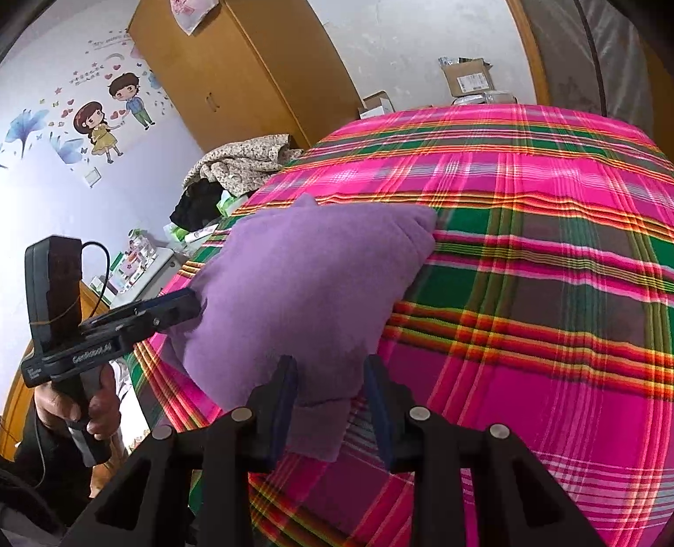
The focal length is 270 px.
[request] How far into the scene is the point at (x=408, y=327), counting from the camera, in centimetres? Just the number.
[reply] 16.3
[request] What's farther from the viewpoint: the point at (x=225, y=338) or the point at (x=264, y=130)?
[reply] point at (x=264, y=130)
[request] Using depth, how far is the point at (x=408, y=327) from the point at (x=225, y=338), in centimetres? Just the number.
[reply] 11.5
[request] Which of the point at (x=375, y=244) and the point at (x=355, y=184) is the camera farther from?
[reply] point at (x=355, y=184)
